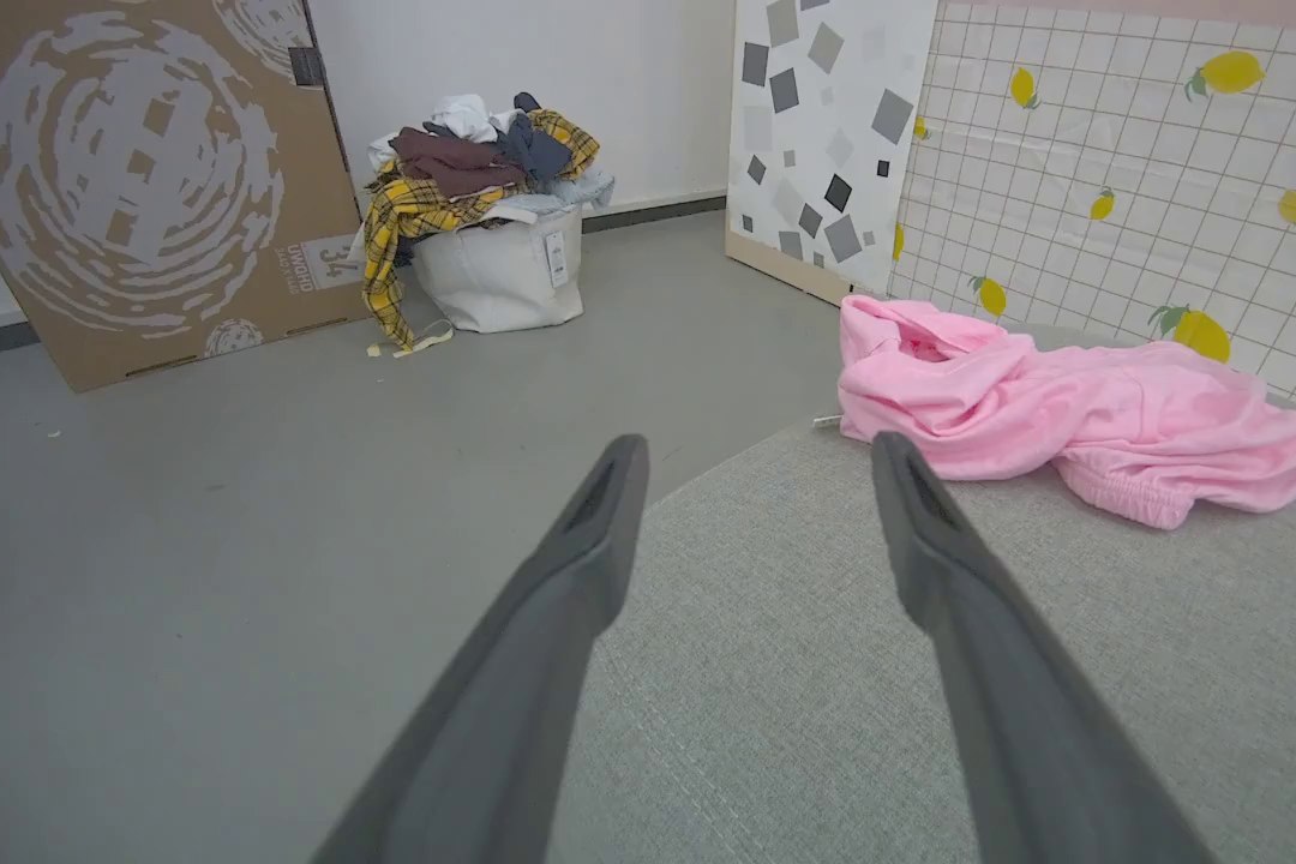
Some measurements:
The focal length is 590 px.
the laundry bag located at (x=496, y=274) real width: 12.8 inches
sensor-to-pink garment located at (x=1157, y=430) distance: 12.3 inches
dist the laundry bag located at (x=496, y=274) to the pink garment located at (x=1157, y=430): 47.1 inches
